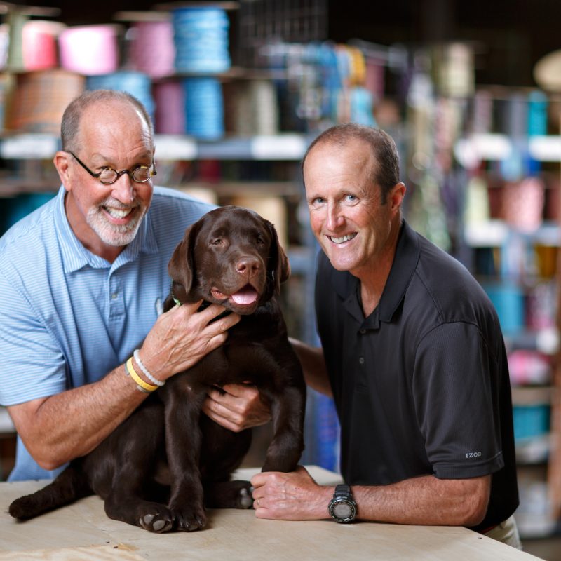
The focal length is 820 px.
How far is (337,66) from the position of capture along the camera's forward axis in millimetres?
4273

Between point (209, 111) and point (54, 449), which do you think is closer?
point (54, 449)

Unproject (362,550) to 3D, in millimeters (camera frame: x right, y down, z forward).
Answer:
(185, 611, 1844)

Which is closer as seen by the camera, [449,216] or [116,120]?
[116,120]

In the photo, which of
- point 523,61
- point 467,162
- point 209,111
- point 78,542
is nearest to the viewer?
point 78,542

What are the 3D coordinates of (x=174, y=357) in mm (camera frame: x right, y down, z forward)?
(-284, 207, 2184)

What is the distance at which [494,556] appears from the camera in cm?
182

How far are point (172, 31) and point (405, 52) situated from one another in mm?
1799

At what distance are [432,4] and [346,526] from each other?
5.33 m

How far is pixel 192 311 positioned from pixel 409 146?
3.15 meters

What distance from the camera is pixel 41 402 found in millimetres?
2307

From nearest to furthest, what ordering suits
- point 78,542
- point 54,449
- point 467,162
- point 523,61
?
point 78,542 < point 54,449 < point 467,162 < point 523,61

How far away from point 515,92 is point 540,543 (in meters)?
3.10

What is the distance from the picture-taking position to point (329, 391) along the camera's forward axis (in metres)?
2.76

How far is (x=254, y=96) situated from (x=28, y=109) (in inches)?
46.2

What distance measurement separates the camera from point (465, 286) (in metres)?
2.12

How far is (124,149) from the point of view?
90.7 inches

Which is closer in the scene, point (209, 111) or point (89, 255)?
point (89, 255)

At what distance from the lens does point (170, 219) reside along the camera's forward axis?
268 cm

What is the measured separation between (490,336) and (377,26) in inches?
259

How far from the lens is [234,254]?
7.10ft

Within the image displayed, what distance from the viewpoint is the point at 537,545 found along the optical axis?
15.7ft

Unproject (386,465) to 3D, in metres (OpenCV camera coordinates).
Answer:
(0.30, 0.52, 2.31)
